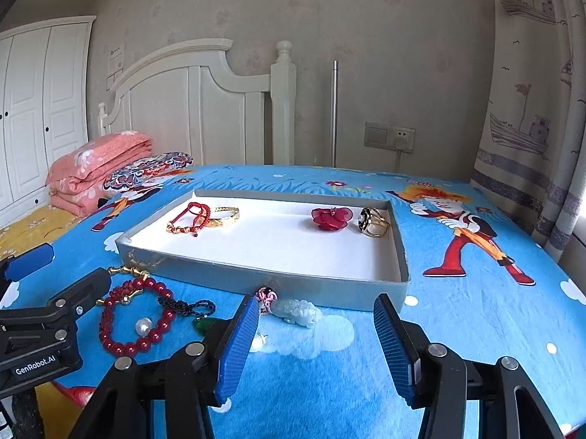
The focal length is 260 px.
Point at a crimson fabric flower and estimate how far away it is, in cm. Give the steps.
Pixel: (333, 219)
Edge pixels: (313, 219), (350, 219)
Span in pixels = 350 - 313 = 37 px
Real span ≈ 4.2 cm
Distance = focal length · real span / span in pixels = 260 · 4.2 / 37 = 29.5 cm
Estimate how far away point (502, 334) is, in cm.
15.7
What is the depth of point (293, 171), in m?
0.548
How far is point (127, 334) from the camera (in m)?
0.151
